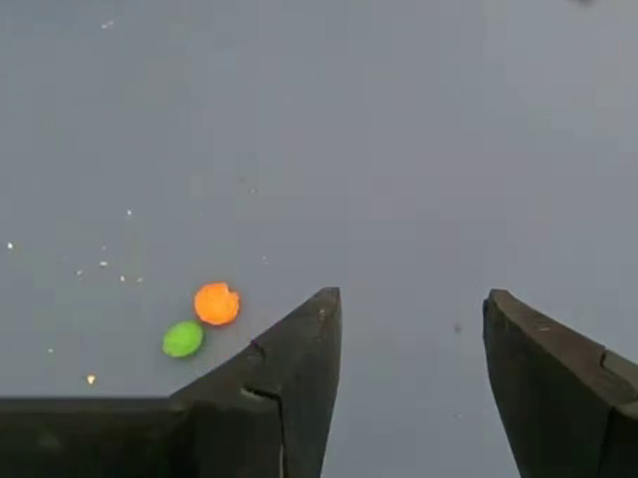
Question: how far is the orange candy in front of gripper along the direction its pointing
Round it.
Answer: 6 cm forward.

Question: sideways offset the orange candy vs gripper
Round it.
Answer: Estimate: 7 cm left.

